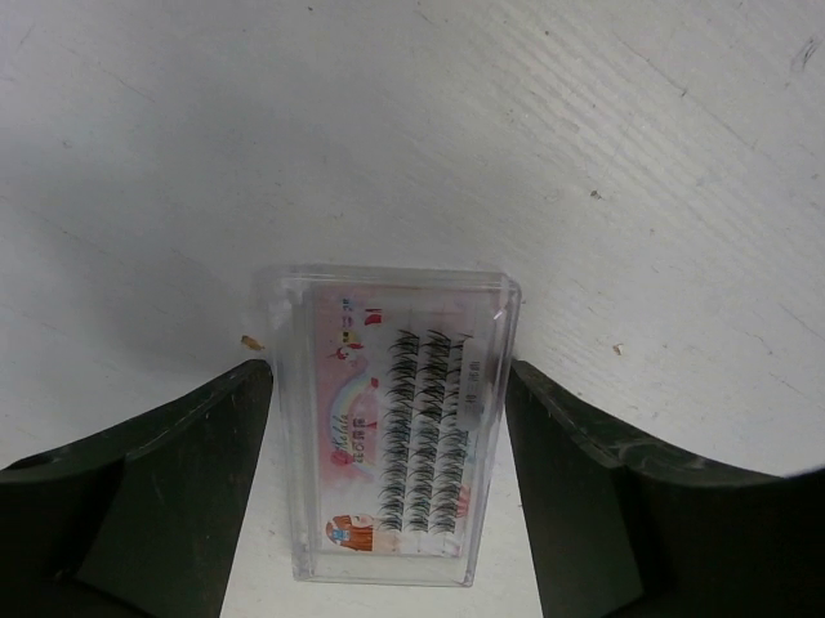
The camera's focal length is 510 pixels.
- Quick check: the lash packet wider than 20 cm? True or false?
- False.
